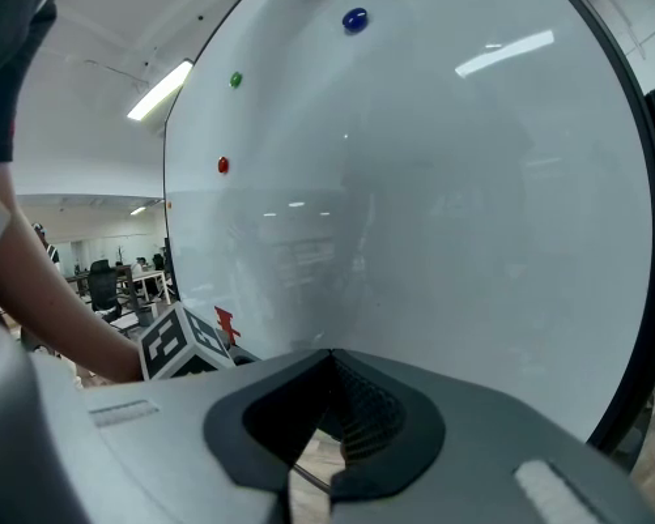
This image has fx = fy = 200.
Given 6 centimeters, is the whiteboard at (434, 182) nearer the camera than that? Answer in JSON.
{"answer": false}

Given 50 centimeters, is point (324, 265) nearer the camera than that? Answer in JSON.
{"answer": true}

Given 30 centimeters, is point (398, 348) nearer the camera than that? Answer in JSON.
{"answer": true}

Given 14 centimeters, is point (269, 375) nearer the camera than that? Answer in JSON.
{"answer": true}

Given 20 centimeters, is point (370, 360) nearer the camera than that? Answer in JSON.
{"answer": true}

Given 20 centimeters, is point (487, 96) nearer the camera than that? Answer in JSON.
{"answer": true}

